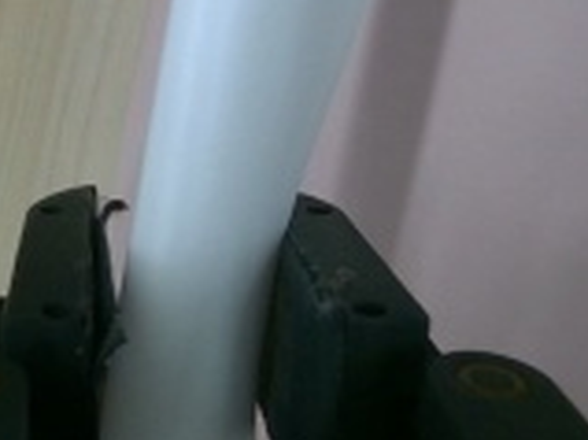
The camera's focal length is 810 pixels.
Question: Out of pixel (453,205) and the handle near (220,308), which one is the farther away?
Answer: pixel (453,205)

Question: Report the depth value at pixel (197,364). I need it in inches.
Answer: approx. 3.7 in

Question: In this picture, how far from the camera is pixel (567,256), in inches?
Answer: approx. 12.2 in

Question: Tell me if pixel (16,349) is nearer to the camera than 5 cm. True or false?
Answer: false

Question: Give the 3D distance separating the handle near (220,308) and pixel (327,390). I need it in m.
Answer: approx. 0.017 m

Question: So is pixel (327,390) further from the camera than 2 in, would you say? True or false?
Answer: true

